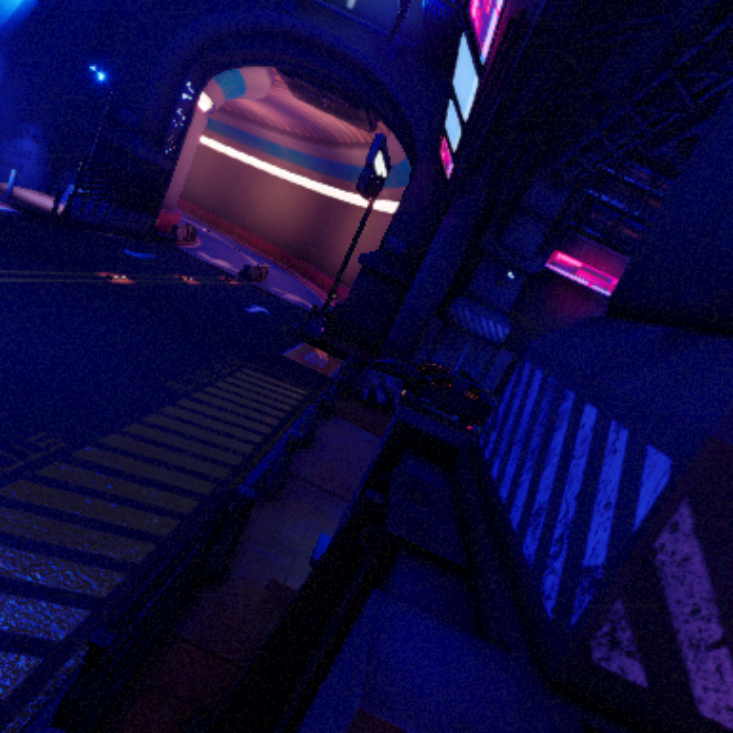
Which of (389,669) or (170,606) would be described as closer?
(389,669)

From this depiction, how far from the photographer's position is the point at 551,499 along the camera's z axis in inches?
107

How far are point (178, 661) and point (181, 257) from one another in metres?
29.5

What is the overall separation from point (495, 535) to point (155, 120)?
110ft

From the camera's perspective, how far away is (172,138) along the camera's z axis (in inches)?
1345

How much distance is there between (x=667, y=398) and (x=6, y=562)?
5725 mm

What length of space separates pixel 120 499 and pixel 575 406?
241 inches

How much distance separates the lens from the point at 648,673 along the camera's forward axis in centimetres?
192

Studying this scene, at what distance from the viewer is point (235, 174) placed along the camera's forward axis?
6883 cm

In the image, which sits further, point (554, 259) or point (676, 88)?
point (554, 259)

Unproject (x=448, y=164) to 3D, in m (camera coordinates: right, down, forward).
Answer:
(3.44, -8.54, 27.52)

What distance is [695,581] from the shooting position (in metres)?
1.87

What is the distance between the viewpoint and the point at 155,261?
26.8 meters

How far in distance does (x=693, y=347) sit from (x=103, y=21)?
34.2 metres

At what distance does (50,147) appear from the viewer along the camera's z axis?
96.4ft

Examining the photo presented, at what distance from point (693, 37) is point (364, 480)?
12690mm

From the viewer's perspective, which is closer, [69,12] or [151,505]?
[151,505]

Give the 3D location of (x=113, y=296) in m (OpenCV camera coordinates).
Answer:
(-7.25, -1.94, 17.30)

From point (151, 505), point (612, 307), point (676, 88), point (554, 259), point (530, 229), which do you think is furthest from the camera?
point (554, 259)

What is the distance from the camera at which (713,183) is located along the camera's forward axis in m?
3.50

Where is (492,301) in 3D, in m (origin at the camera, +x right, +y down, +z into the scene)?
(5.57, -2.76, 28.17)

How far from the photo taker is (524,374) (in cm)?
436

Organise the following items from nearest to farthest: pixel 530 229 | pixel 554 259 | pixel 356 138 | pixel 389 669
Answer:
pixel 389 669, pixel 530 229, pixel 554 259, pixel 356 138
